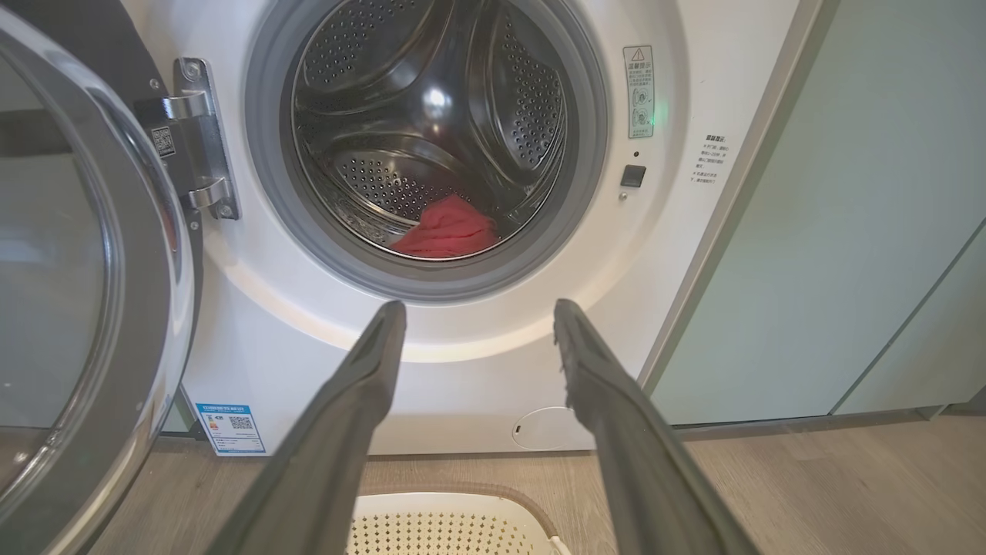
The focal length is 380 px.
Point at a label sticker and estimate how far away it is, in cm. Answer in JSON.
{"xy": [638, 58], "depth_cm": 32.6}
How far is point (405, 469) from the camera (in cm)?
58.8
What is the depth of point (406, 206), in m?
0.697
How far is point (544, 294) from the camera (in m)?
0.458
